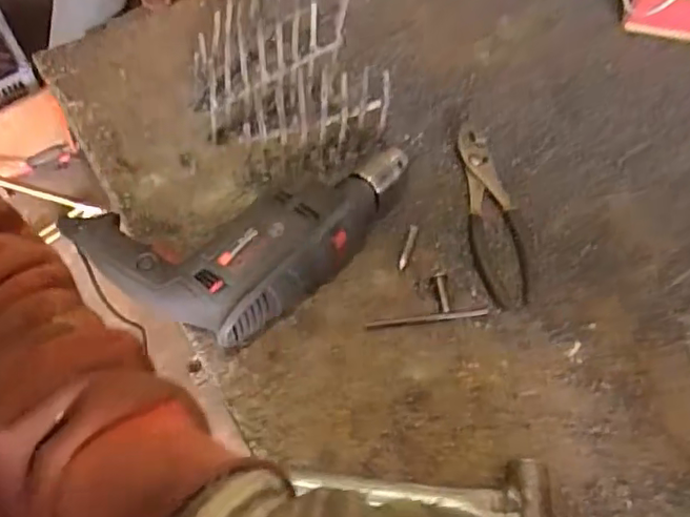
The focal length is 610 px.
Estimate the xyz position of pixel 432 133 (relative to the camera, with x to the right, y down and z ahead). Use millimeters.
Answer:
(87, -124, 645)

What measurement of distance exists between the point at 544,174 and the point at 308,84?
0.831ft

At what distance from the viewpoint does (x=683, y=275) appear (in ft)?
1.884

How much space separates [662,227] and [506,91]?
0.671 feet

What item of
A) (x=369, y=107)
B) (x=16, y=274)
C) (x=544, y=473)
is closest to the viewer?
(x=16, y=274)

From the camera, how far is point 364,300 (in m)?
0.542

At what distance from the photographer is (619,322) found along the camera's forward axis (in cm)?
55.1

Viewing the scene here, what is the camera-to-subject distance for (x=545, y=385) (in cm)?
52.0

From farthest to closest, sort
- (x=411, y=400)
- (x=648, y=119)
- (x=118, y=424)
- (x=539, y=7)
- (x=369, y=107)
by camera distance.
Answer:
(x=539, y=7), (x=648, y=119), (x=369, y=107), (x=411, y=400), (x=118, y=424)

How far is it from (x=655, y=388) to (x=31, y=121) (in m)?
1.423

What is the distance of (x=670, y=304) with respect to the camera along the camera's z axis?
0.560 m

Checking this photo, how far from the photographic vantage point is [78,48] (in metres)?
0.638

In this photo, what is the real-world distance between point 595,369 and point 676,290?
0.361 feet

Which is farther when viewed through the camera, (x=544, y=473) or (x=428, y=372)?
(x=428, y=372)

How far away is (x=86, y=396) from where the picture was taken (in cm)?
21.1

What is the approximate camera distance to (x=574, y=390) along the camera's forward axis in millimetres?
518

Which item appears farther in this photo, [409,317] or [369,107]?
[369,107]

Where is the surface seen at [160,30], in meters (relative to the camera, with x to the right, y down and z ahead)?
(-0.205, -0.249, 0.682)

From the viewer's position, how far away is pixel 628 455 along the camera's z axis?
1.619 ft

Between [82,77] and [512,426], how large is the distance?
54.1 cm

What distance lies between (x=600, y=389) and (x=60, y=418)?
446 millimetres

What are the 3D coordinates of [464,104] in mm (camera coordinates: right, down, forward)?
(121, -157, 664)

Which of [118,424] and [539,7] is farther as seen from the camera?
[539,7]
